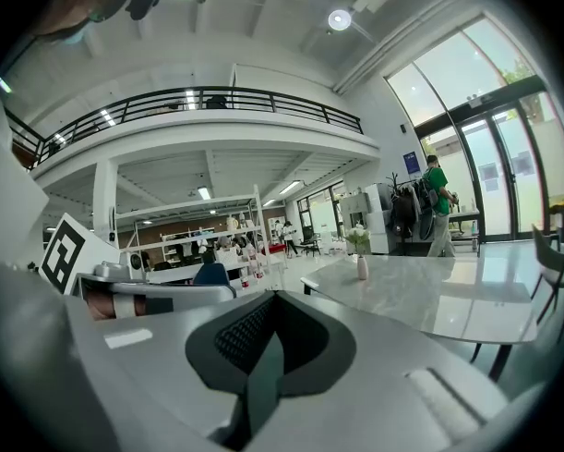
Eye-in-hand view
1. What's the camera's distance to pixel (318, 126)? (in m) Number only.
2.17
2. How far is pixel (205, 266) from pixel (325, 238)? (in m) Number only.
4.34
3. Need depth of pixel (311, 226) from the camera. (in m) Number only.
5.25
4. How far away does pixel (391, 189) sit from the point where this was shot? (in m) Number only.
3.10
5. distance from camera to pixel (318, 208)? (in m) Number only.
5.16
